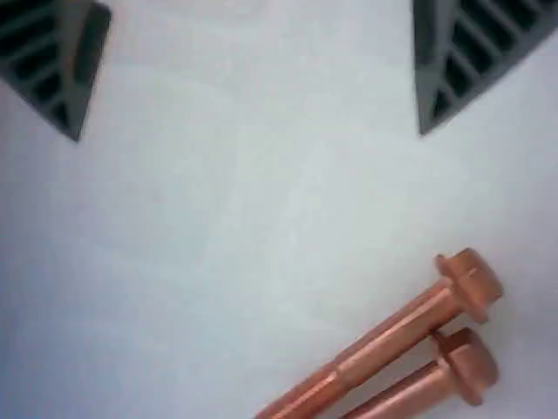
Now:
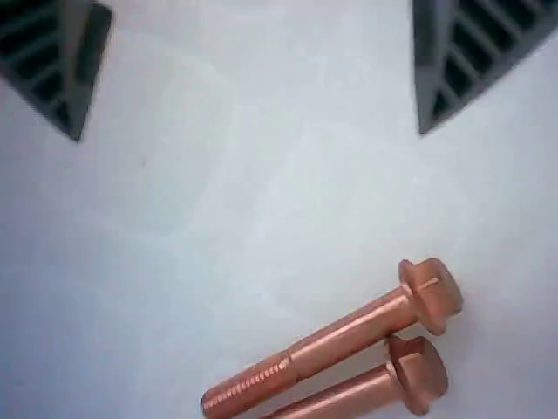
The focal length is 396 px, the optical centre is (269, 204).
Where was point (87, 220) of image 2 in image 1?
[83, 246]
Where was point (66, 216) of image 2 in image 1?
[62, 246]
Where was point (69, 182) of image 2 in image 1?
[59, 212]
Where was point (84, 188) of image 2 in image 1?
[75, 217]
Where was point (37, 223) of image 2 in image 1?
[35, 257]
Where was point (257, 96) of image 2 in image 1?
[229, 99]
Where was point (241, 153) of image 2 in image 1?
[222, 158]
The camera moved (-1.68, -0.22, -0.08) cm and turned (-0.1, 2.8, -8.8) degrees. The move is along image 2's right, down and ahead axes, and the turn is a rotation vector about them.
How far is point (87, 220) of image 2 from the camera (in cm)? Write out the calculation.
Same point in image 1: (83, 246)
Lens distortion: small
Corrected for the turn = (83, 246) rotated by (0.1, -2.8, 8.8) degrees = (55, 215)
Disparity in x = 55 - 87 = -32 px
Pixels from centre = 55 - 269 = -214 px
Depth = (focal length * move right - pixels from centre * move ahead) / disparity = (396 * (-1.68) - (-214) * (-0.08)) / (-32) = (-665.28 - 17.12) / (-32) = -682.4 / (-32) = 21.3 cm
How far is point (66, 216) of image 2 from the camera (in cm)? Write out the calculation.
Same point in image 1: (62, 246)
Lens distortion: small
Corrected for the turn = (62, 246) rotated by (0.1, -2.8, 8.8) degrees = (33, 212)
Disparity in x = 33 - 66 = -33 px
Pixels from centre = 33 - 269 = -236 px
Depth = (focal length * move right - pixels from centre * move ahead) / disparity = (396 * (-1.68) - (-236) * (-0.08)) / (-33) = (-665.28 - 18.88) / (-33) = -684.16 / (-33) = 20.7 cm
